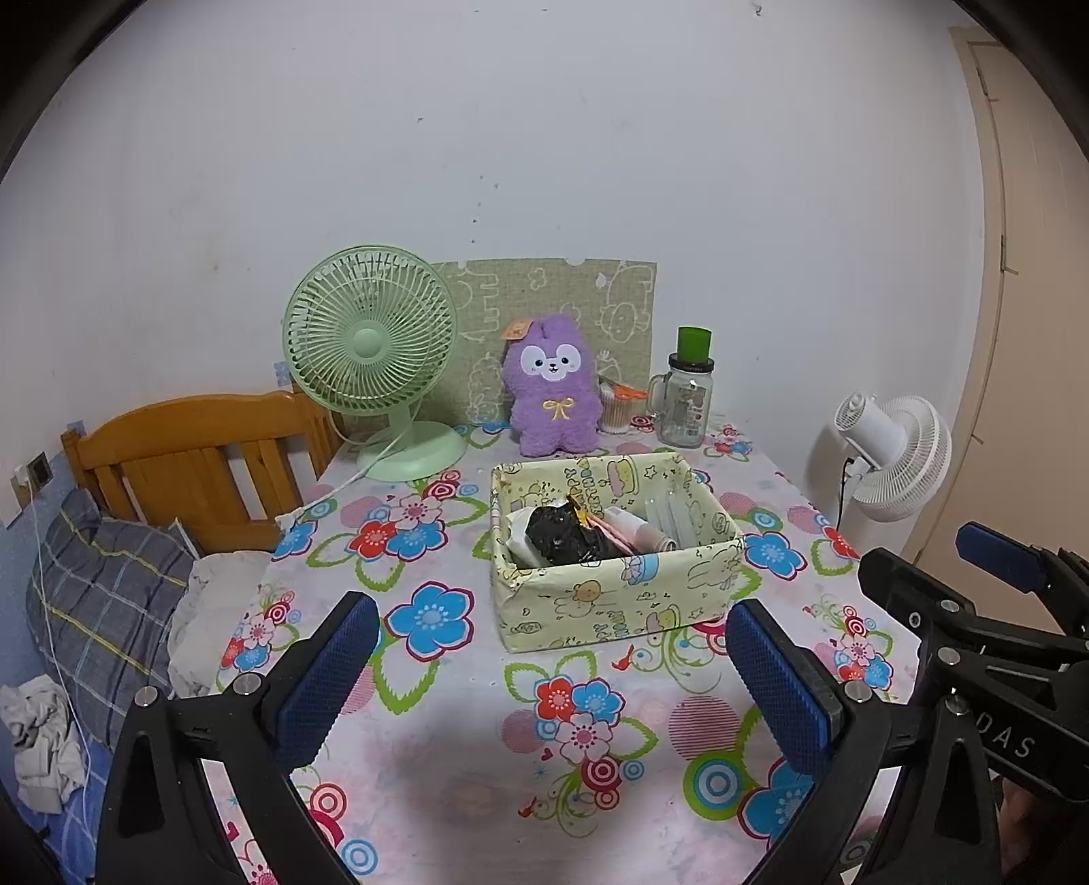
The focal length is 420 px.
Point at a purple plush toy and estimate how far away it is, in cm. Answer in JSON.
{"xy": [553, 395], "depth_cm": 60.0}
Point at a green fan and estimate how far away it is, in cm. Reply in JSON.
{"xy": [371, 341], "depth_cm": 42.3}
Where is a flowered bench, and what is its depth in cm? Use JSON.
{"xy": [477, 783], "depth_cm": 22.9}
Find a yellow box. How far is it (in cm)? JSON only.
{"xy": [613, 600], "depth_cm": 29.8}
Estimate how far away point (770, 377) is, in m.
0.75
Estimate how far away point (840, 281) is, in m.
0.65
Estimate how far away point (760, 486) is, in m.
0.55
